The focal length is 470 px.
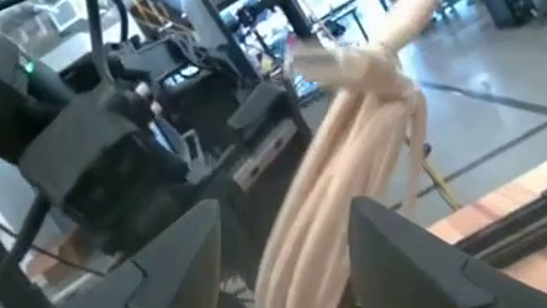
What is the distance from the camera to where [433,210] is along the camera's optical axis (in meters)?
2.566

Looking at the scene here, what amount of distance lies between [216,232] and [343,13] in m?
5.109

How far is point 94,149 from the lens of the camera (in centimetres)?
20.9

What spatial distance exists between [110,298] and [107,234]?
7.05 inches

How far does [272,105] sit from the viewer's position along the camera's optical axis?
0.247 meters

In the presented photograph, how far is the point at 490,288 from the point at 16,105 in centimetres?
22.9

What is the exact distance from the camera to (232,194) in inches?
9.23

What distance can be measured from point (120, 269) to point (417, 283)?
46mm

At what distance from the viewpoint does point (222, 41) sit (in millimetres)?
1027

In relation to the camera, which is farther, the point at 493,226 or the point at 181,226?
the point at 493,226

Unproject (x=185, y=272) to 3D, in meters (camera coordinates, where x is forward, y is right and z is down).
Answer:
(0.069, -0.013, 0.017)

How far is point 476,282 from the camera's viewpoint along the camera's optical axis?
70 mm

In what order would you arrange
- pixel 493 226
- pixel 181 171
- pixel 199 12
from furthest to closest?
pixel 199 12
pixel 493 226
pixel 181 171

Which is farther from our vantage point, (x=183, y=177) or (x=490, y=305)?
(x=183, y=177)

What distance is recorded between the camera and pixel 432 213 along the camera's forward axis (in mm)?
2546

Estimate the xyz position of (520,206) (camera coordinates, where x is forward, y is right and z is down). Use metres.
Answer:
(0.708, 0.355, 0.075)

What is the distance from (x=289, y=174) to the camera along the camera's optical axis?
0.259m

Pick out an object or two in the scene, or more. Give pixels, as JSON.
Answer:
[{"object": "bundled strands", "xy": [342, 177]}]
